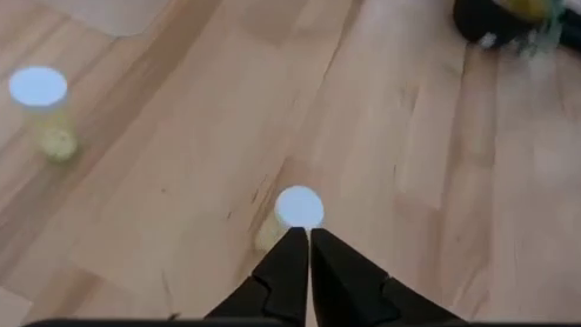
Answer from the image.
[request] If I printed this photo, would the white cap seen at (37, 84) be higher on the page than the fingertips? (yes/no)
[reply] Yes.
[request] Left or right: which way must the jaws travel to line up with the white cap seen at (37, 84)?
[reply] left
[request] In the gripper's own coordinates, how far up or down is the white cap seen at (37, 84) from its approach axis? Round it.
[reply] That's 4 cm up, gripper frame.
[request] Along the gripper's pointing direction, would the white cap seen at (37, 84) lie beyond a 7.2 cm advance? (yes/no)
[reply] Yes
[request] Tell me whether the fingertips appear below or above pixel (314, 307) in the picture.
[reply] In the picture, the fingertips are above pixel (314, 307).
